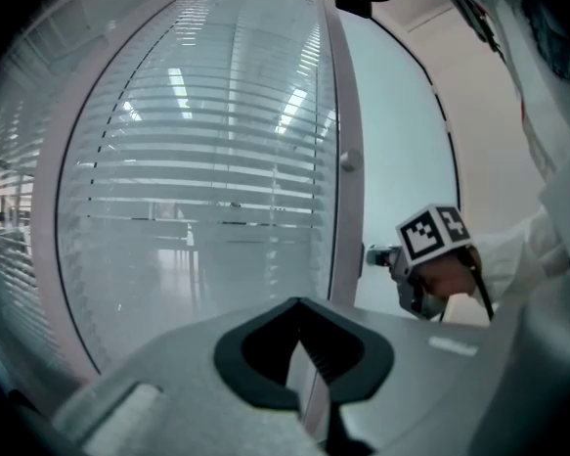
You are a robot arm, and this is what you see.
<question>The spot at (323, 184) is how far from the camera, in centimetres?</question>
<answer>approx. 20 cm</answer>
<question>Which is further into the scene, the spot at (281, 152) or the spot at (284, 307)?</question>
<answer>the spot at (281, 152)</answer>
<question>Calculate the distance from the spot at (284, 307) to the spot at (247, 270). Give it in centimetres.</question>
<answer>approx. 10 cm</answer>
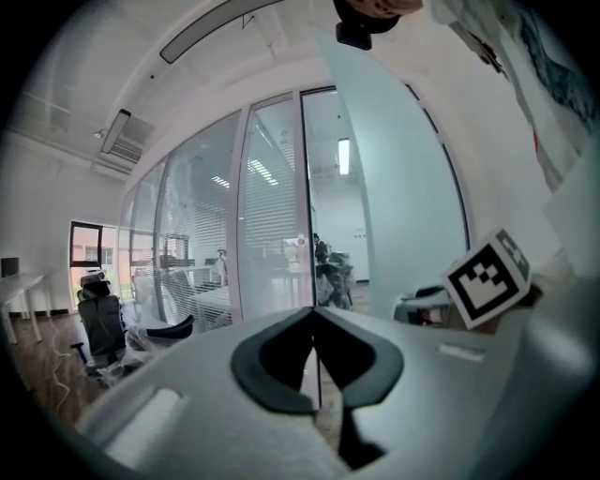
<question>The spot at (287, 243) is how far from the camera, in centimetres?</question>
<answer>approx. 68 cm</answer>
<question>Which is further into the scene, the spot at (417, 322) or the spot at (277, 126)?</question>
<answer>the spot at (277, 126)</answer>
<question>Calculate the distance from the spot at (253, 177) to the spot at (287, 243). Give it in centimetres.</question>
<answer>approx. 44 cm</answer>
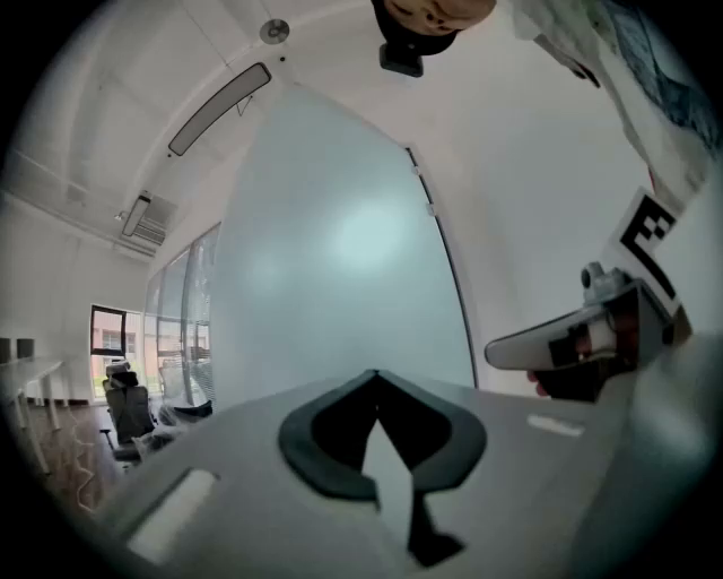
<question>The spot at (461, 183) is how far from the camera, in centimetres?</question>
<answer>approx. 75 cm</answer>
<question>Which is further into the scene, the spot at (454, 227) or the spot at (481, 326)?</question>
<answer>the spot at (454, 227)</answer>
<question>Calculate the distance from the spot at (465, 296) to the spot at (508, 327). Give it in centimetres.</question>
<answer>approx. 23 cm</answer>
